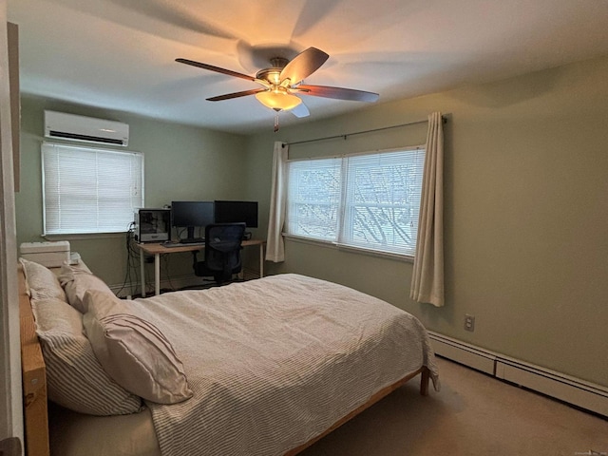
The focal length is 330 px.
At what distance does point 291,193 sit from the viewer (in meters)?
4.45

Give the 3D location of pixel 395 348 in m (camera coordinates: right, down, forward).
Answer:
(0.56, 0.73, 1.99)

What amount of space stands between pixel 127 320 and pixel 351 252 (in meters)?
2.69

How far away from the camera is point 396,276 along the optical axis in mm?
3277

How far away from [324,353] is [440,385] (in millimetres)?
1368

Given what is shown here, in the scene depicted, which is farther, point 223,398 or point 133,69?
point 133,69

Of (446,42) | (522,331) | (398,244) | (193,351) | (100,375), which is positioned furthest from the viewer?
(398,244)

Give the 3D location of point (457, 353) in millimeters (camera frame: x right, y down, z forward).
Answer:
(1325, 1087, 2824)

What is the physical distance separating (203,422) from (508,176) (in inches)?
103

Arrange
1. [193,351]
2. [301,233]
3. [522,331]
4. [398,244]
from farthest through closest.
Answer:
[301,233] > [398,244] > [522,331] > [193,351]

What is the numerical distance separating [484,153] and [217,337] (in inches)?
96.0

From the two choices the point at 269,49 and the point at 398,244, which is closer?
the point at 269,49

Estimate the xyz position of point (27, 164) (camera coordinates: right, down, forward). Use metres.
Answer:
(-2.97, -0.68, 3.51)

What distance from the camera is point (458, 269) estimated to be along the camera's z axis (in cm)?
283

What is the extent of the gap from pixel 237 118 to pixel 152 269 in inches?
91.1

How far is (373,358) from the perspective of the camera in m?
1.84

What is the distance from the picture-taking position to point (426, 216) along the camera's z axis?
9.52 feet

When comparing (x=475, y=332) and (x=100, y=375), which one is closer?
(x=100, y=375)

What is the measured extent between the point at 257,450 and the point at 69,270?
66.1 inches

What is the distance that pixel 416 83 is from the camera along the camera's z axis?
8.80 feet

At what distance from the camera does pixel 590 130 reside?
7.10 feet

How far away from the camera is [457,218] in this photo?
2.82m

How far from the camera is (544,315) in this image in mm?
2389
